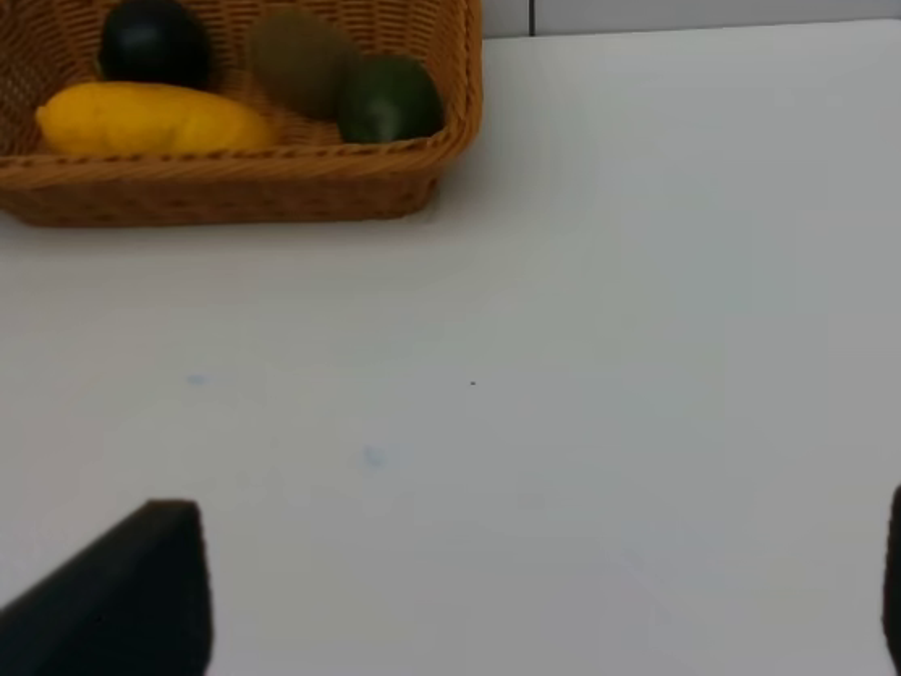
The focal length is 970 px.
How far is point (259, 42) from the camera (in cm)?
55.7
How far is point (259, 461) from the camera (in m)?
0.413
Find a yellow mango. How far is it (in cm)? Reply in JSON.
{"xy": [91, 117], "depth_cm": 48.7}
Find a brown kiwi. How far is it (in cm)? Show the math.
Position in the image: (303, 60)
Edge pixels: (279, 101), (319, 20)
Size in pixels = sqrt((319 - 279)**2 + (101 - 20)**2) = 90 px
Physical size ~ 5.2 cm
Distance = focal length * physical size / size in pixels = 970 * 5.2 / 90 = 56.0 cm
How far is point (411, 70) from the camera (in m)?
0.515
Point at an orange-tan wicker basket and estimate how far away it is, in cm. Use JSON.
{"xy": [418, 8], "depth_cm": 60.2}
